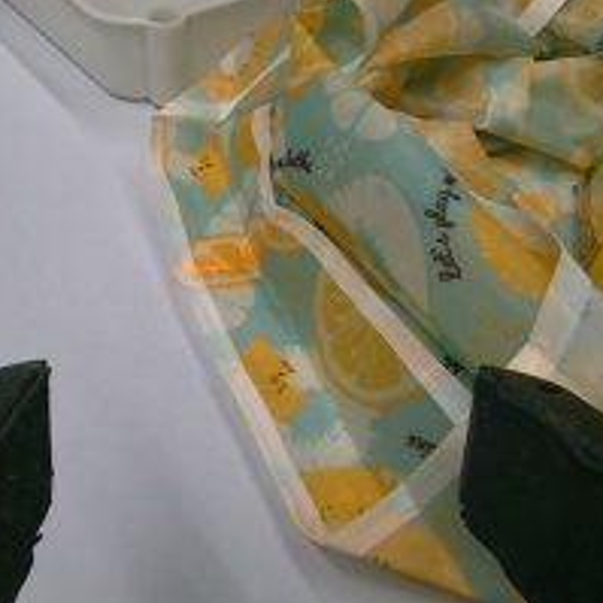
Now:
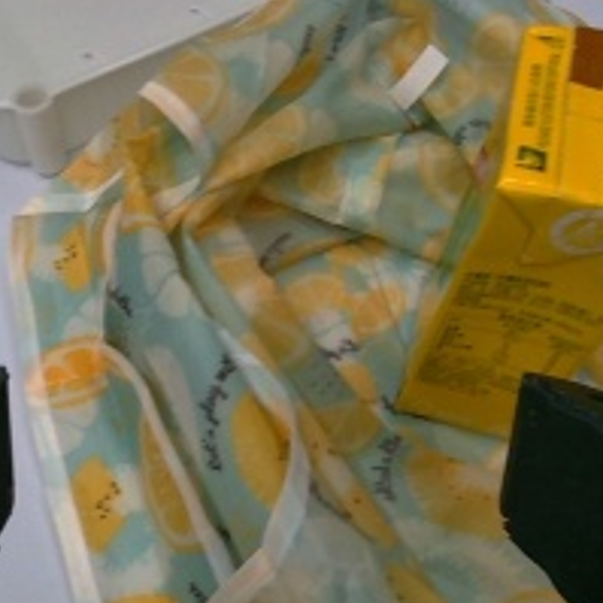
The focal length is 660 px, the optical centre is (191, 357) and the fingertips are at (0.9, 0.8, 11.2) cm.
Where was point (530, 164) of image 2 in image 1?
out of view
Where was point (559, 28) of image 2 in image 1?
out of view
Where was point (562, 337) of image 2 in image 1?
out of view
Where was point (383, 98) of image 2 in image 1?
[513, 21]
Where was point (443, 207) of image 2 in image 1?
[590, 115]
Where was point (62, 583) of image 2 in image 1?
[242, 458]
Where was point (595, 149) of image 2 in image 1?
out of view
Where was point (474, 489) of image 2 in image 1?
out of view
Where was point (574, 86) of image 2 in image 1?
out of view
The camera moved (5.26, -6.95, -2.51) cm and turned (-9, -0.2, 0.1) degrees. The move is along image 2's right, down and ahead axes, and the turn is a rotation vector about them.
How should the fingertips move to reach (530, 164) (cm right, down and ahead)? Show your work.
Same point in image 1: out of view, so can't triangulate
Estimated depth: about 13.9 cm
Right of the camera = (x - centre x) * depth / focal length = (530 - 191) * 13.9 / 660 = 7.1 cm
Down from the camera = (y - centre y) * depth / focal length = (164 - 357) * 13.9 / 660 = -4.1 cm
From the fingertips = (right, down, depth) - fingertips = (7.1, -4.1, 13.9) - (0.9, 0.8, 11.2) = (6.2, -4.9, 2.7) cm
Between the fingers? no
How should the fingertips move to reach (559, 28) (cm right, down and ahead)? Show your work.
Same point in image 1: out of view, so can't triangulate
Estimated depth: about 16.3 cm
Right of the camera = (x - centre x) * depth / focal length = (559 - 191) * 16.3 / 660 = 9.1 cm
Down from the camera = (y - centre y) * depth / focal length = (28 - 357) * 16.3 / 660 = -8.1 cm
From the fingertips = (right, down, depth) - fingertips = (9.1, -8.1, 16.3) - (0.9, 0.8, 11.2) = (8.2, -8.9, 5.1) cm
Between the fingers? no
